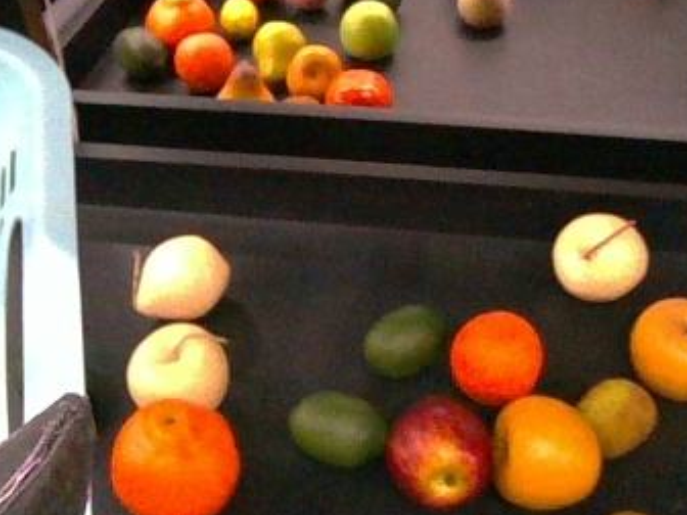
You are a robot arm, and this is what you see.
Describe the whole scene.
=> Assorted fruits, or imitation ones, are spread over a dark surface, in colours including orange, red, green and pale yellow. More of them sit in a dark tray or bin at the top. A pale blue object and part of a dark gripper show at the left edge.
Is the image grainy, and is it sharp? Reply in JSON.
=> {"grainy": true, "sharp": false}
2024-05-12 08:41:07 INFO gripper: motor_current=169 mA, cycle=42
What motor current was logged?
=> The logged motor current was 169 mA.
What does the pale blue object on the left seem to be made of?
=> Smooth, hard plastic
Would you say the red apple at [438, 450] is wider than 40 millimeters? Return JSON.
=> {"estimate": true}
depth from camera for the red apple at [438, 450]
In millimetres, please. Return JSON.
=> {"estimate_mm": 610}
